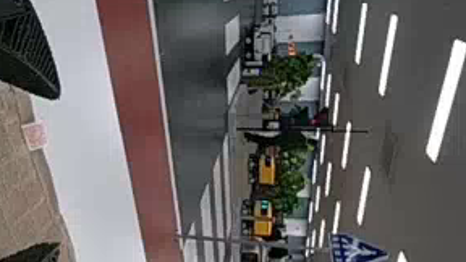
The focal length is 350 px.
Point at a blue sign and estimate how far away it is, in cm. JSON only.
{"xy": [356, 254], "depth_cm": 317.4}
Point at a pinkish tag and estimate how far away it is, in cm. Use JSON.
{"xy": [34, 128], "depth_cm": 33.5}
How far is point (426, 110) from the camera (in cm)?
412.2
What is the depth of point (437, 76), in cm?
386.7
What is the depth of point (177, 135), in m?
3.68
